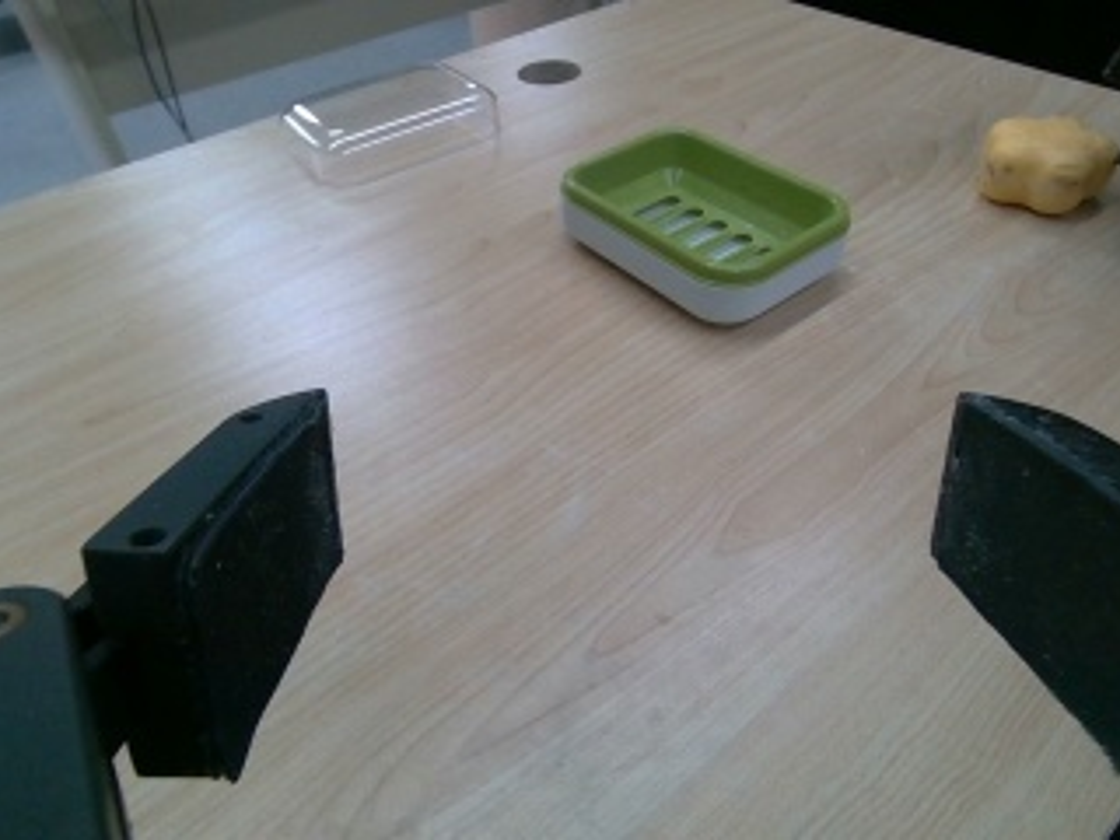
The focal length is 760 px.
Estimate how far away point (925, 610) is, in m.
0.25
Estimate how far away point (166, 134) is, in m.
1.48
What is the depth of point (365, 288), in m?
0.40
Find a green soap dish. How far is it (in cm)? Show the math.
Location: (705, 222)
Opposite edges: (572, 168), (818, 278)
Size in the image = √((818 − 572)² + (278 − 168)²) = 269 px
Physical size ≈ 13.8 cm
Depth = focal length × physical size / size in the image = 760 × 13.8 / 269 = 39.0 cm
